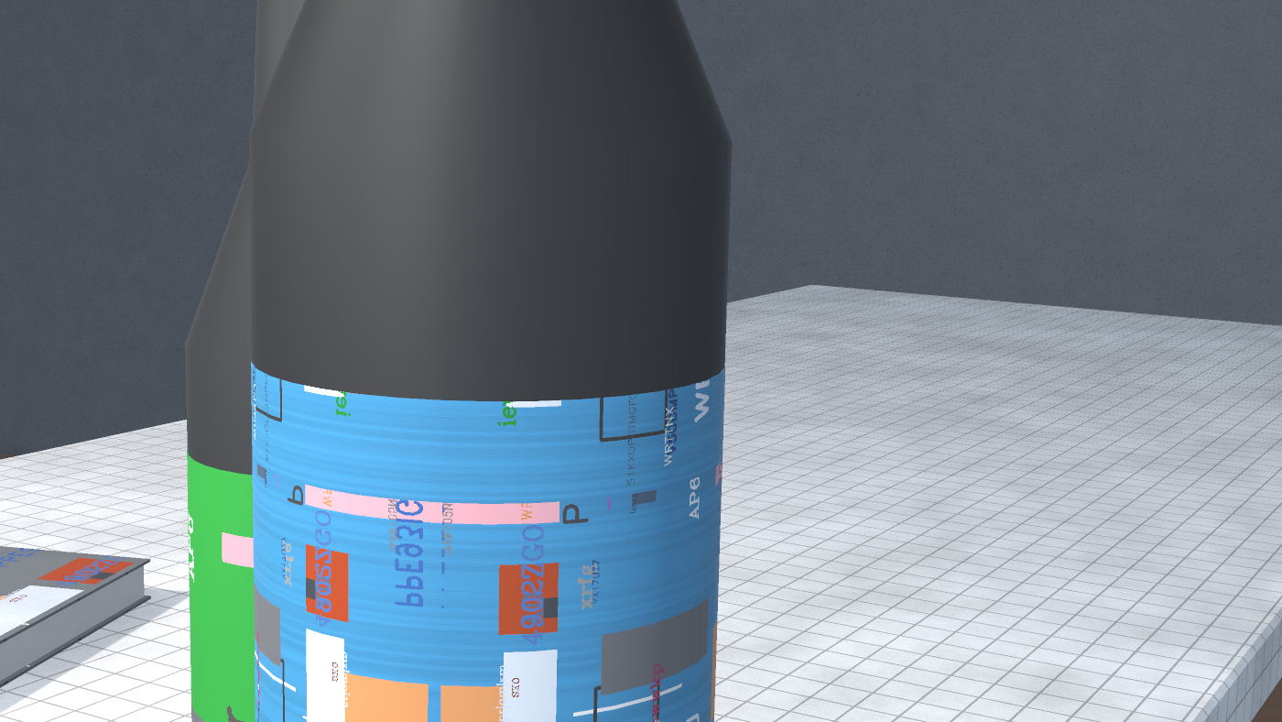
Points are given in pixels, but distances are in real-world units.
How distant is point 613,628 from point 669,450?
28mm

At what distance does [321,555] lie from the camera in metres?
0.261

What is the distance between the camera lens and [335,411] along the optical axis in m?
0.256

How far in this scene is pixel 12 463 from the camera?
0.869 m

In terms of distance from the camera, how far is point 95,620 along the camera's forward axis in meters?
0.620

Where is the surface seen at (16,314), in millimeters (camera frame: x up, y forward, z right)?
(115, 4410, -1557)

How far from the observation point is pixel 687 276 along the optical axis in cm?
26.3

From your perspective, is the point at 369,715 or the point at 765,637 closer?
the point at 369,715

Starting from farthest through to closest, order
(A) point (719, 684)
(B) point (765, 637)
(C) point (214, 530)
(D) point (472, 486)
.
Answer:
(B) point (765, 637) → (A) point (719, 684) → (C) point (214, 530) → (D) point (472, 486)

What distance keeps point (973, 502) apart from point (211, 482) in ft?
1.757

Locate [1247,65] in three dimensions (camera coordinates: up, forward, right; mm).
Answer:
(553, 3317, 1137)

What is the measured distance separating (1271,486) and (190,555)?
654 millimetres

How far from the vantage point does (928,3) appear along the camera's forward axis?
350.9cm

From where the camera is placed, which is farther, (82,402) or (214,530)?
(82,402)

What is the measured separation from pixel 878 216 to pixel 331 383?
11.169 ft

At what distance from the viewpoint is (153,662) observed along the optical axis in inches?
23.05

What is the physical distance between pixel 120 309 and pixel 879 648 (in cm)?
392.4

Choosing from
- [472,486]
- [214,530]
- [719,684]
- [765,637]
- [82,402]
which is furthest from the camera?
[82,402]

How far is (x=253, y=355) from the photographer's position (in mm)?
276

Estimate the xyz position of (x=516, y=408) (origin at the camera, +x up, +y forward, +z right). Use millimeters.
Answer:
(-7, 251, -18)

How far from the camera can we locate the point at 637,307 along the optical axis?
0.841 ft

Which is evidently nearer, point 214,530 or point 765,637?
point 214,530

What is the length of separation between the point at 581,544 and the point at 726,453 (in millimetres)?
674
